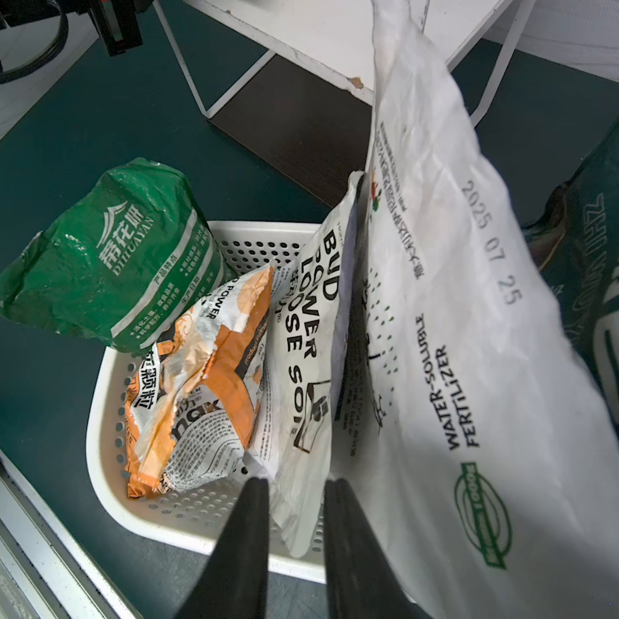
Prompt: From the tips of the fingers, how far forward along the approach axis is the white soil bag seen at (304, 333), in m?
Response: About 0.102 m

